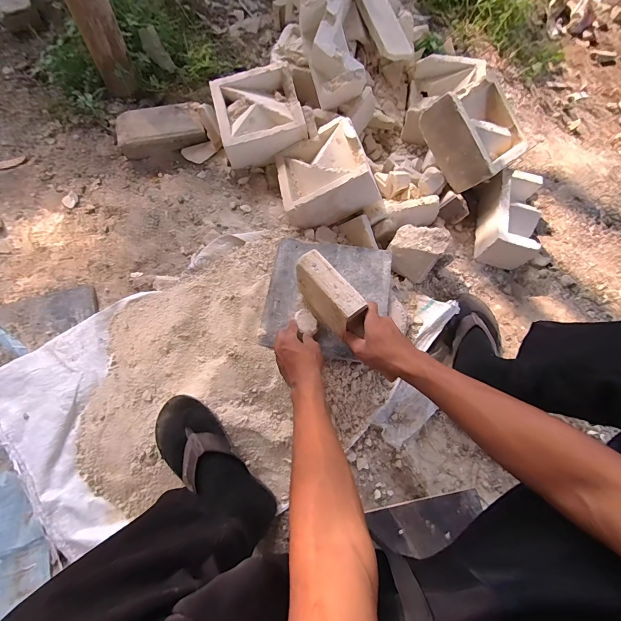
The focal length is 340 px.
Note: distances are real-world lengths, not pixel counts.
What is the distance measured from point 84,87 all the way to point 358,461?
3.800 feet

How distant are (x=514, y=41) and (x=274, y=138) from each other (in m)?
0.850

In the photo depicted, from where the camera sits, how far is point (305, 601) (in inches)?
9.97

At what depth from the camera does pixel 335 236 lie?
31.00 inches

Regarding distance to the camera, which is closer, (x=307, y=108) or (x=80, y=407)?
(x=80, y=407)

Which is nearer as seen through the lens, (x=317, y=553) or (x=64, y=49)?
(x=317, y=553)

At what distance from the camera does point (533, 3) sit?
142.1 cm

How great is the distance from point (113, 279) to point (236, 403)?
16.39 inches

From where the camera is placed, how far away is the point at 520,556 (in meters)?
0.342

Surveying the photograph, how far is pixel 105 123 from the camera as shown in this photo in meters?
0.912

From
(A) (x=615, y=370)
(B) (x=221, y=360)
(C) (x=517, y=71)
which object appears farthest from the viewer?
(C) (x=517, y=71)

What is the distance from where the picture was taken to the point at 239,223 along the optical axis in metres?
0.802

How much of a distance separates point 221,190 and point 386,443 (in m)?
0.693

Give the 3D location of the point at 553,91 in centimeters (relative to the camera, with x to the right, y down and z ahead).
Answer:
(92.2, -83.3, 128.3)

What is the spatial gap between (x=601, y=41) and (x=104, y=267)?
6.997 ft

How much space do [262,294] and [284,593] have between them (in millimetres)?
494

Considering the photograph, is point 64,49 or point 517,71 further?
point 517,71

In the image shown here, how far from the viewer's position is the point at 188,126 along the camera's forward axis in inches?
33.21

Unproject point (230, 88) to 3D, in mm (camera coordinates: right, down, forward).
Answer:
(-197, -547, 830)

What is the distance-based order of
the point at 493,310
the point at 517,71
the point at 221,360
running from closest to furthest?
the point at 221,360 → the point at 493,310 → the point at 517,71

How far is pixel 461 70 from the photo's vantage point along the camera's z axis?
89.5cm

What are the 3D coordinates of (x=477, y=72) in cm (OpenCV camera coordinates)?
(43.8, -62.4, 88.6)

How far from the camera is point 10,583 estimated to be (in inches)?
21.62
